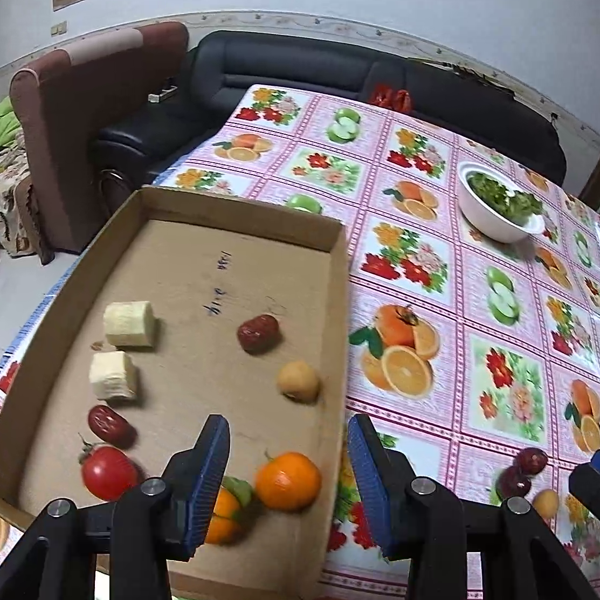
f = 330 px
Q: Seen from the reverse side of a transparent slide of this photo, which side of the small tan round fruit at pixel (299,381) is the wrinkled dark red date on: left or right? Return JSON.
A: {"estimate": "right"}
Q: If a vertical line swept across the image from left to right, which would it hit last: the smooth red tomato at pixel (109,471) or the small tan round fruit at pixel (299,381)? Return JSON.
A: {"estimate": "the small tan round fruit"}
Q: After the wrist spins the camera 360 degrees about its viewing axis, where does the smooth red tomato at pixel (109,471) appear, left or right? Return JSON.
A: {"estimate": "left"}
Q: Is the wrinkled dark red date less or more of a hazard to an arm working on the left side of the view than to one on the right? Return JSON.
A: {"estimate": "more"}
